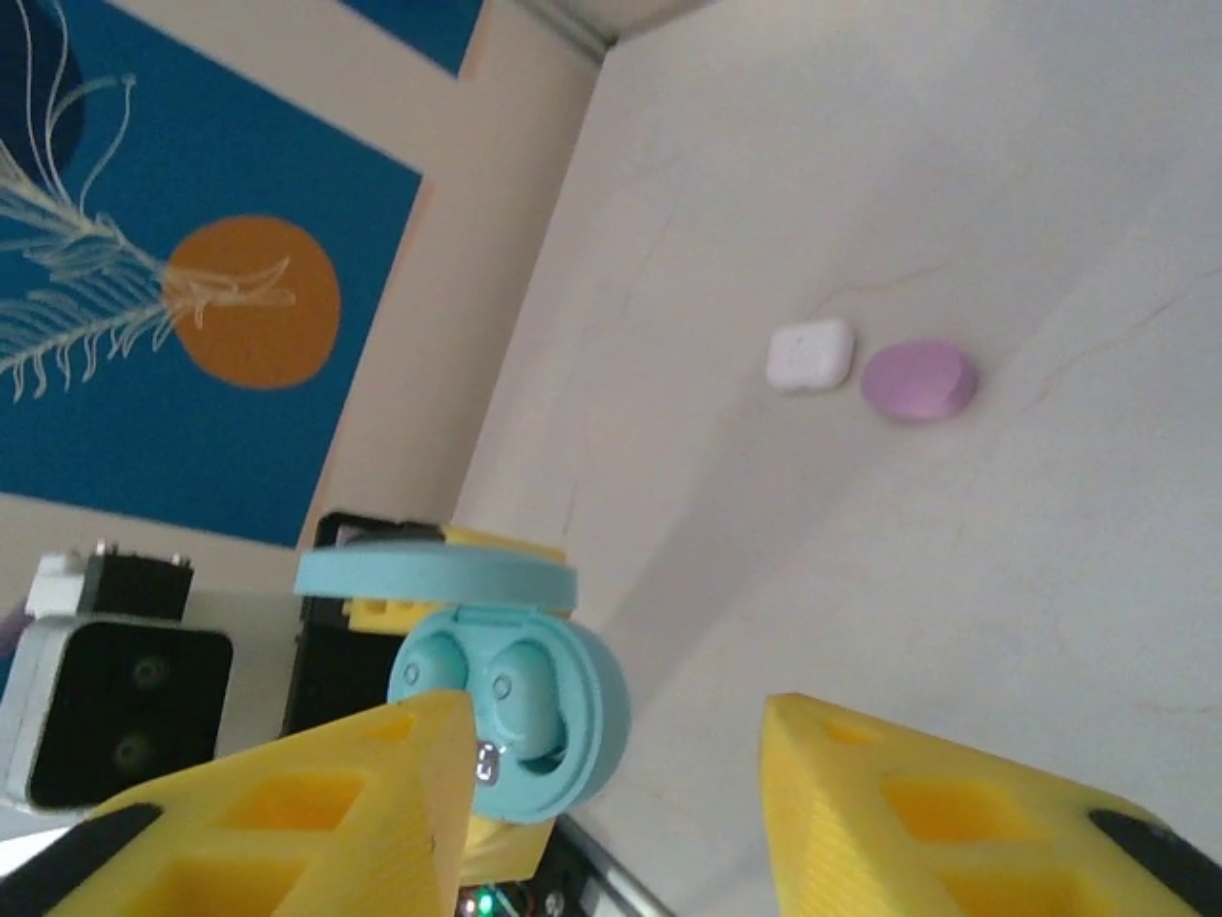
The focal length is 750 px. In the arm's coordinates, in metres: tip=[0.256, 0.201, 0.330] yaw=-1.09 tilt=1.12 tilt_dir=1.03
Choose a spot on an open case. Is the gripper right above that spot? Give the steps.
Open case: pixel (573, 736)
Spot straight below the gripper: (1208, 771)
Error right in the image ~ -0.040 m
Error up in the image ~ 0.002 m
Image right, in the arm's axes = (cos(yaw), sin(yaw)) = (cos(-1.09), sin(-1.09)) = (0.462, -0.887)
Image up, in the arm's axes = (-sin(yaw), cos(yaw)) = (0.887, 0.462)
Move = error right * image right + error up * image up = -0.040 * (0.462, -0.887) + 0.002 * (0.887, 0.462) = (-0.017, 0.036) m
Goal = tip + move = (0.256, 0.201) + (-0.017, 0.036) = (0.239, 0.237) m
Distance to move = sqrt((-0.017)**2 + 0.036**2) = 0.040 m
Lined up (within 0.02 m)? 0.040 >= 0.02, so no
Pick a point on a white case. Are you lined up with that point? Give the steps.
White case: pixel (810, 356)
Spot straight below the gripper: (1208, 771)
Error right in the image ~ -0.140 m
Error up in the image ~ 0.242 m
Image right, in the arm's axes = (cos(yaw), sin(yaw)) = (cos(-1.09), sin(-1.09)) = (0.462, -0.887)
Image up, in the arm's axes = (-sin(yaw), cos(yaw)) = (0.887, 0.462)
Move = error right * image right + error up * image up = -0.140 * (0.462, -0.887) + 0.242 * (0.887, 0.462) = (0.150, 0.236) m
Goal = tip + move = (0.256, 0.201) + (0.150, 0.236) = (0.406, 0.437) m
Distance to move = sqrt(0.150**2 + 0.236**2) = 0.280 m
Lined up (within 0.02 m)? 0.280 >= 0.02, so no
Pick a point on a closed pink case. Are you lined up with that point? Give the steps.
Closed pink case: pixel (919, 379)
Spot straight below the gripper: (1208, 771)
Error right in the image ~ -0.074 m
Error up in the image ~ 0.196 m
Image right, in the arm's axes = (cos(yaw), sin(yaw)) = (cos(-1.09), sin(-1.09)) = (0.462, -0.887)
Image up, in the arm's axes = (-sin(yaw), cos(yaw)) = (0.887, 0.462)
Move = error right * image right + error up * image up = -0.074 * (0.462, -0.887) + 0.196 * (0.887, 0.462) = (0.140, 0.156) m
Goal = tip + move = (0.256, 0.201) + (0.140, 0.156) = (0.396, 0.357) m
Distance to move = sqrt(0.140**2 + 0.156**2) = 0.210 m
Lined up (within 0.02 m)? 0.210 >= 0.02, so no
